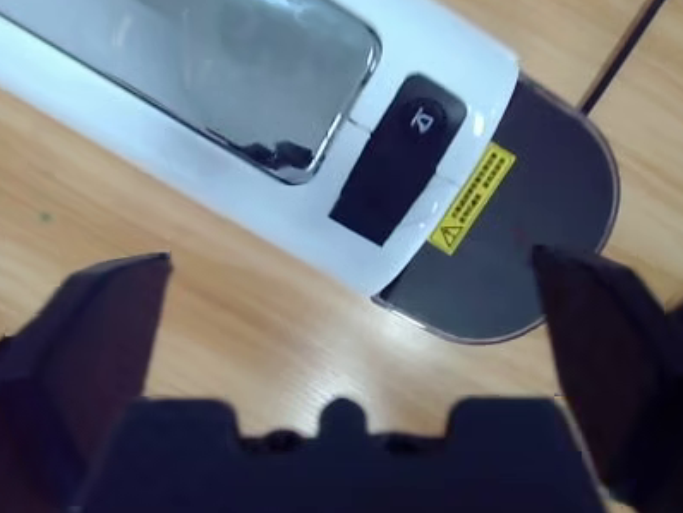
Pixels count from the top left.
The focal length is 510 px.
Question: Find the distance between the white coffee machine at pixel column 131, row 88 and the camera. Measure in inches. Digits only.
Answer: 6.0

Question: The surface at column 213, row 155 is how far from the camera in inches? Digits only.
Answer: 6.1

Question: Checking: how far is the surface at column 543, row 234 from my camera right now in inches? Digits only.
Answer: 8.0

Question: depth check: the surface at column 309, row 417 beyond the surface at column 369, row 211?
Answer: yes

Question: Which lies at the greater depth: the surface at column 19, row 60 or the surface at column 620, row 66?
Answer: surface at column 620, row 66

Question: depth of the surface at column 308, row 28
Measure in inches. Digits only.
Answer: 5.7

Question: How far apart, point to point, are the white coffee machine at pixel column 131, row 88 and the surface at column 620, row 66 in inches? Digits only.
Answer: 12.8

